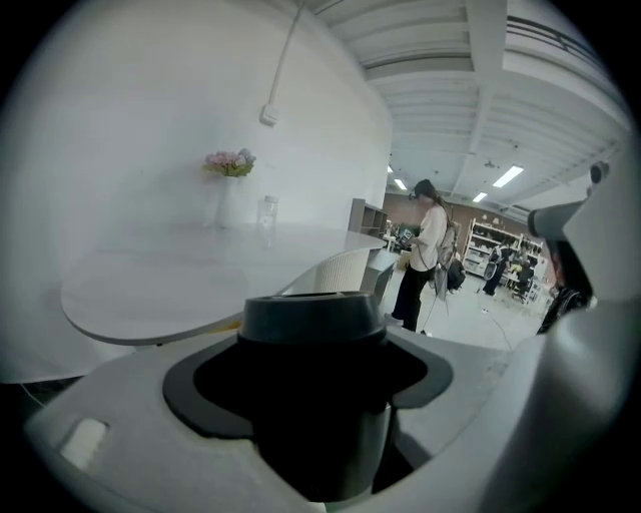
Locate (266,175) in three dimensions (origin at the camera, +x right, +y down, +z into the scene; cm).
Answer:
(-28.3, -42.7, 73.1)

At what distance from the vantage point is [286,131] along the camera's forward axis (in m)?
0.719

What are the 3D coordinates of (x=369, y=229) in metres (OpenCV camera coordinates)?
(0.583, -0.300, 1.721)

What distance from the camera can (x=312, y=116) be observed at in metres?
0.802

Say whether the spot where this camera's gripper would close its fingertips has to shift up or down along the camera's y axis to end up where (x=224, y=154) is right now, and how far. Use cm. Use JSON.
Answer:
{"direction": "up", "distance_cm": 42.3}

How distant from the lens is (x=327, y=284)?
81.8 centimetres

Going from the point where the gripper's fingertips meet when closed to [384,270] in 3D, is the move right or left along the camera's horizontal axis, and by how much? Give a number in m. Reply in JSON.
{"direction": "right", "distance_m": 0.642}

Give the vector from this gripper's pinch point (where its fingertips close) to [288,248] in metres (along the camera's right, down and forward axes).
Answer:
(-0.092, -0.071, 0.297)

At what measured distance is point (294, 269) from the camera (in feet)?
0.932

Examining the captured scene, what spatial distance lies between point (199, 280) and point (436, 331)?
8.123 ft

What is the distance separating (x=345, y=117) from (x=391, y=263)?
1586 millimetres

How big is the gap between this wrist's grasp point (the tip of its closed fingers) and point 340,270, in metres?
0.673

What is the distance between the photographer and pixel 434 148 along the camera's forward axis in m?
2.385

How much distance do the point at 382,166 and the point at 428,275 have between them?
1.548 metres

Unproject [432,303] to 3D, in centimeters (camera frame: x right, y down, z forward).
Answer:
(205.6, 87.6, 232.3)

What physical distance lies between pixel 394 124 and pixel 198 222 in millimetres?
3210

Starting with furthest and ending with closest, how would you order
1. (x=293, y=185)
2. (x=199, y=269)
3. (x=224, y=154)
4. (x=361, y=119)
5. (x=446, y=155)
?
(x=446, y=155) → (x=361, y=119) → (x=293, y=185) → (x=224, y=154) → (x=199, y=269)

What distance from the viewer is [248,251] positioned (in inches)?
13.10

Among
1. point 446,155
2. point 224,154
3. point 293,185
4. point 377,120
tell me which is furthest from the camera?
point 446,155

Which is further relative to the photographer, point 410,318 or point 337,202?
point 410,318

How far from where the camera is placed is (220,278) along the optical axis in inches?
8.11

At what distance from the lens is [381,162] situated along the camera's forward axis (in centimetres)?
179.8

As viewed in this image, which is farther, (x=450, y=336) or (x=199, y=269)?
(x=450, y=336)

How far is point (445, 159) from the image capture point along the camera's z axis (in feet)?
8.693

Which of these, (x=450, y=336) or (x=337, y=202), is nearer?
(x=337, y=202)

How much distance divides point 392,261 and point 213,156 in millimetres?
1943

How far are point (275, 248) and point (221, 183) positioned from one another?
0.475 meters
